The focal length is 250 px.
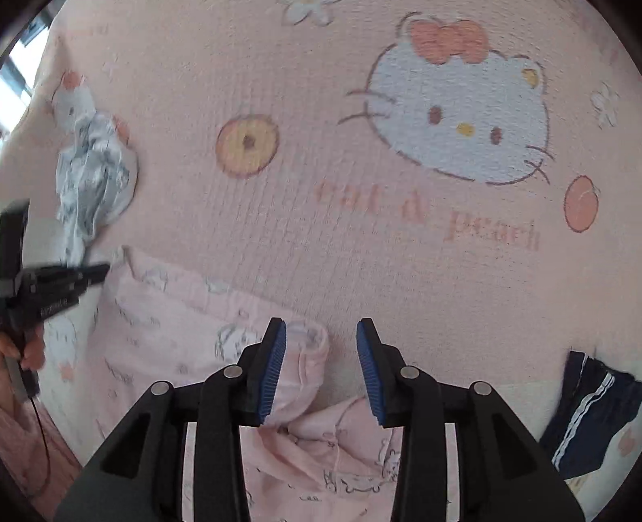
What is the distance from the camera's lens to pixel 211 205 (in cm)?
22.8

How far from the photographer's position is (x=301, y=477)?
0.483 feet

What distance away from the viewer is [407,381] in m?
0.070

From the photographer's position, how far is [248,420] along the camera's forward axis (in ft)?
0.206

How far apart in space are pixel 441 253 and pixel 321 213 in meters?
0.107

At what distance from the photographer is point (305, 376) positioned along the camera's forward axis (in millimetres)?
173

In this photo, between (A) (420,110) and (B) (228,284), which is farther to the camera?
(B) (228,284)

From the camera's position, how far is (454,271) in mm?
188

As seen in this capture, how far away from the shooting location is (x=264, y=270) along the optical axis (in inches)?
8.37

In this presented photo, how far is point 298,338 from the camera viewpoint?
18.3 cm

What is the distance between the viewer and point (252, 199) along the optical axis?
0.217m

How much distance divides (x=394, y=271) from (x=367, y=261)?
2.4cm

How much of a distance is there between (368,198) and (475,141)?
0.358 ft

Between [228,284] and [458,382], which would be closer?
[458,382]

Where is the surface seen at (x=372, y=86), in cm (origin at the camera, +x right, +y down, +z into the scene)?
(4.0, -13.7, 15.8)

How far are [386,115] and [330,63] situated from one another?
62 millimetres

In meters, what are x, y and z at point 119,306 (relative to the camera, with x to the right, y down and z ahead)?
(-0.233, 0.052, 0.216)

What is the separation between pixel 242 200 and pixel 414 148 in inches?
6.22

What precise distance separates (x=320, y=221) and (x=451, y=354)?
6.08 inches

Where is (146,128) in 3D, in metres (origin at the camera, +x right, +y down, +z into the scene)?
(-0.227, -0.174, 0.233)
